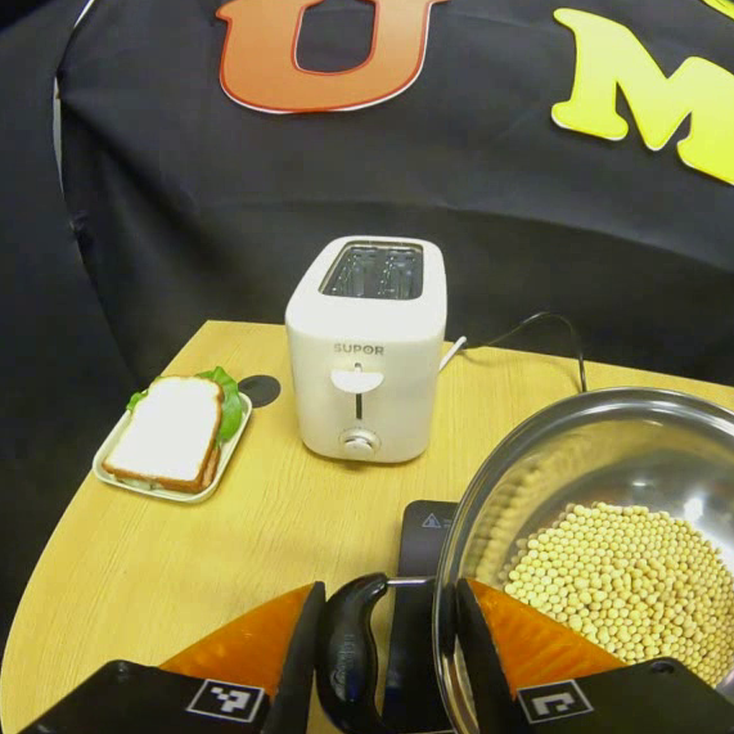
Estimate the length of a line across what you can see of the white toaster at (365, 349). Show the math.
Real size: about 11.0 cm
Opposite edges: (288, 345), (443, 354)
Size in pixels = sqrt((443 - 288)^2 + (354 - 345)^2) = 155 px
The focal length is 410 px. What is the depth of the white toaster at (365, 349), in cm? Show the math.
Depth = focal length * real size / size in pixels = 410 * 11.0 / 155 = 29.1 cm
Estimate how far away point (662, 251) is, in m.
0.498
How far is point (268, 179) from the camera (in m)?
0.441
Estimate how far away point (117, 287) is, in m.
0.502
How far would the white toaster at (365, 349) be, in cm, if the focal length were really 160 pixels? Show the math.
Depth = focal length * real size / size in pixels = 160 * 11.0 / 155 = 11.4 cm
